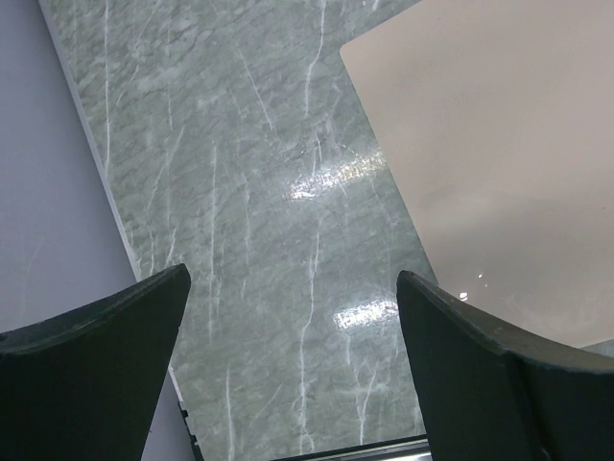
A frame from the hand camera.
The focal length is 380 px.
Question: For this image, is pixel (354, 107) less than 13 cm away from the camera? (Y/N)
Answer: N

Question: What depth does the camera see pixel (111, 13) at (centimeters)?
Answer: About 38.1 cm

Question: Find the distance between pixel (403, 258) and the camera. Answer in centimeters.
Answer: About 32.6 cm

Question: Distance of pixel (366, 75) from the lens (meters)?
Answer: About 0.321 m

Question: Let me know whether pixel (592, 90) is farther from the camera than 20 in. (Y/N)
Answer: N

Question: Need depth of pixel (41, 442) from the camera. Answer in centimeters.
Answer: About 7.2 cm

